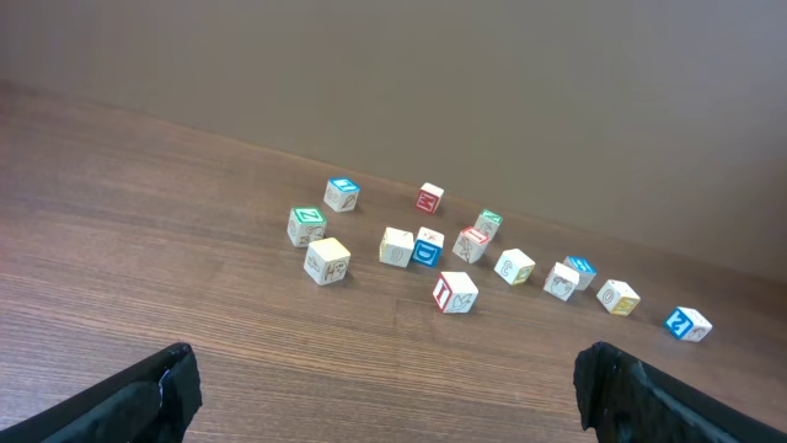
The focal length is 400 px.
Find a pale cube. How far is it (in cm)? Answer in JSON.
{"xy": [326, 263], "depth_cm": 36.4}
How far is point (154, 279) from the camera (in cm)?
32.0
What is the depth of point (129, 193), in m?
0.406
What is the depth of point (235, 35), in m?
0.521
